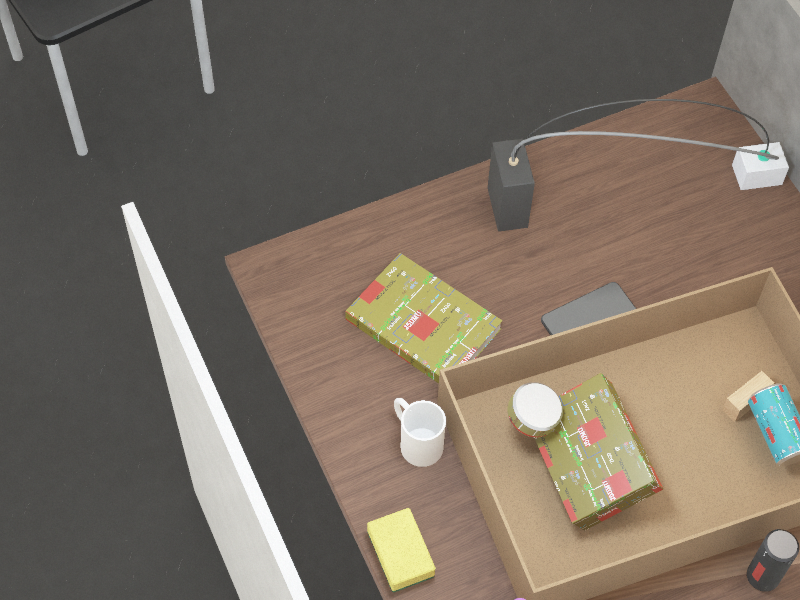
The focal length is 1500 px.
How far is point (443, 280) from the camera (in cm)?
264.7
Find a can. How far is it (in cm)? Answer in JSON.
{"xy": [778, 422], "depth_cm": 240.7}
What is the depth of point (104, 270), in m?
3.713
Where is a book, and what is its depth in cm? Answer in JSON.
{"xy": [422, 318], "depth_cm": 257.2}
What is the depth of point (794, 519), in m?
2.373
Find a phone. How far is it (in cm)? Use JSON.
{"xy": [588, 309], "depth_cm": 261.0}
